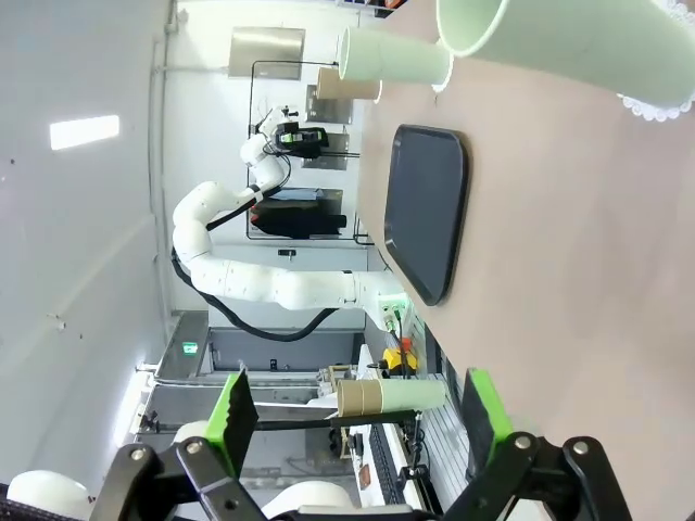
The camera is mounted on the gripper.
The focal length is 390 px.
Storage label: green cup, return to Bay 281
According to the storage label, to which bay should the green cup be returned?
Bay 281

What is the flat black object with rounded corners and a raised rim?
A black tray.

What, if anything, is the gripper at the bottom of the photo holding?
The gripper is not holding anything.

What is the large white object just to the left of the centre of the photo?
It is a white robotic arm.

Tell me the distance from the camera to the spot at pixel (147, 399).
346.5 cm

